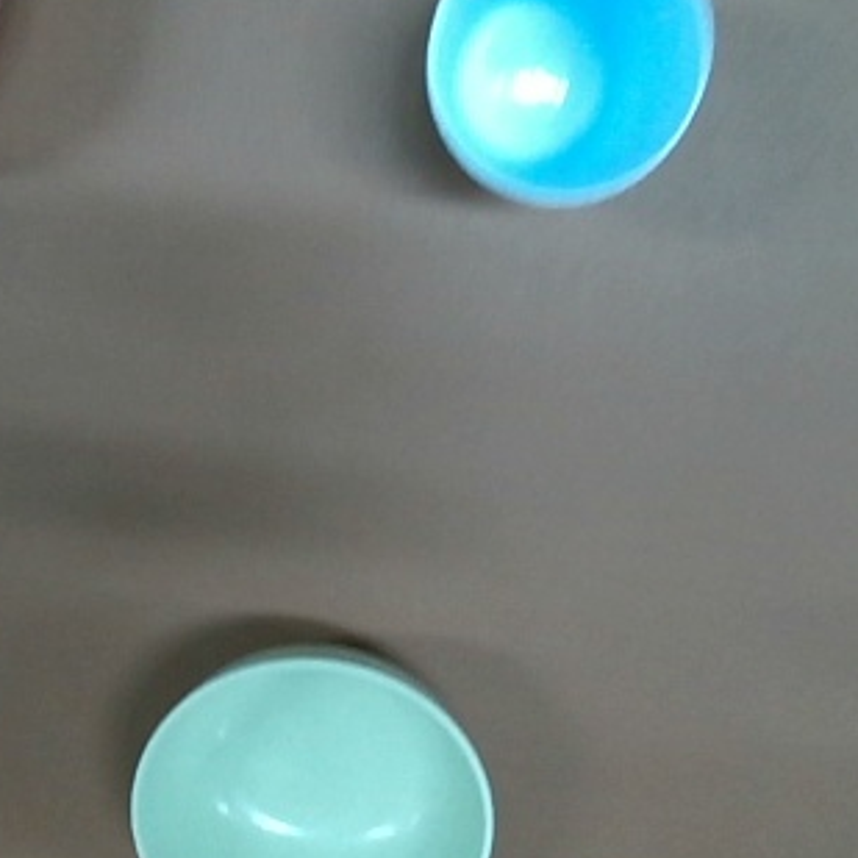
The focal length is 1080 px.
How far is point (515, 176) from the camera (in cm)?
35.0
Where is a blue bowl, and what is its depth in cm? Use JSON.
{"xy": [570, 48], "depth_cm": 35.3}
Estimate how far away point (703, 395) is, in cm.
39.2
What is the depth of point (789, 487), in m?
0.400
